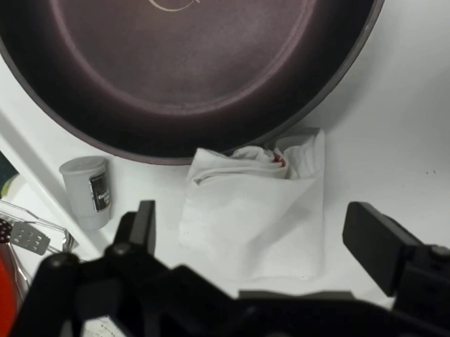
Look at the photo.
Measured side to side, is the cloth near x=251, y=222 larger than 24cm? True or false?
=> false
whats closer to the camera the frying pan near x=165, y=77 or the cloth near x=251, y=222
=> the cloth
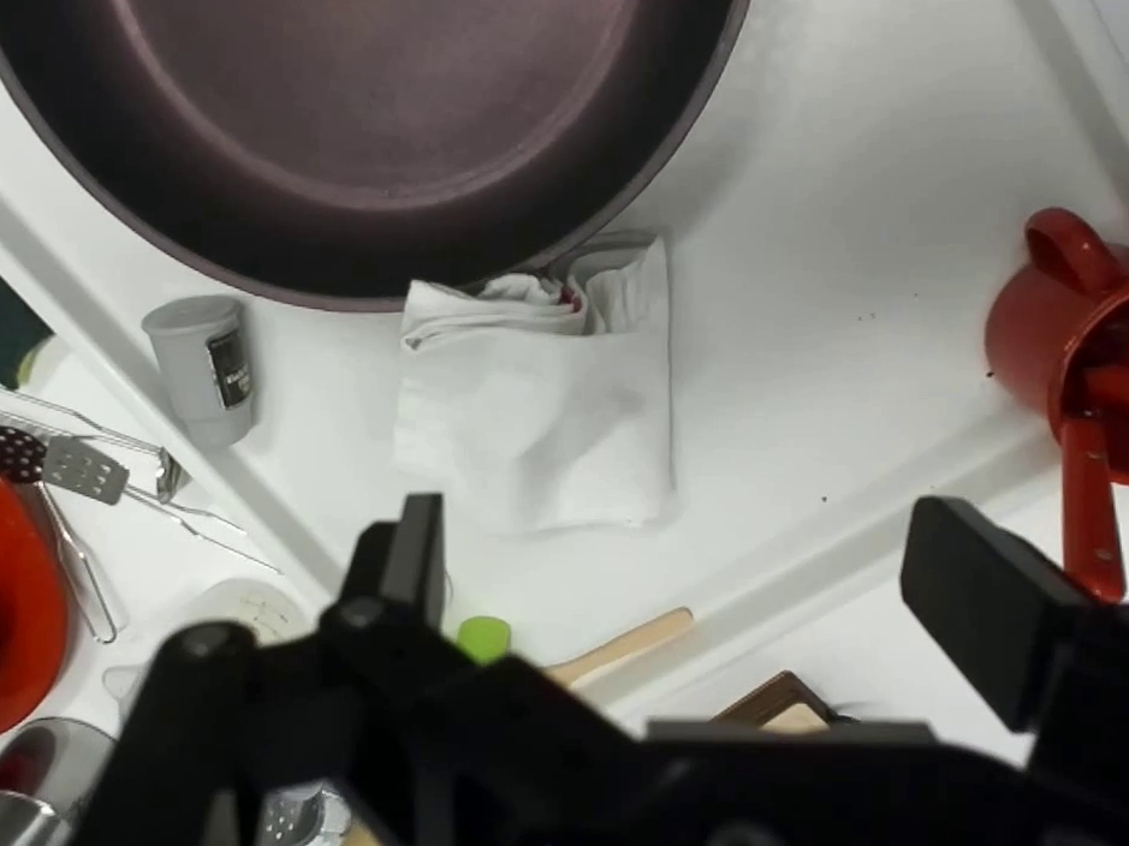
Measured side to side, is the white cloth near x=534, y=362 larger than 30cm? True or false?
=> false
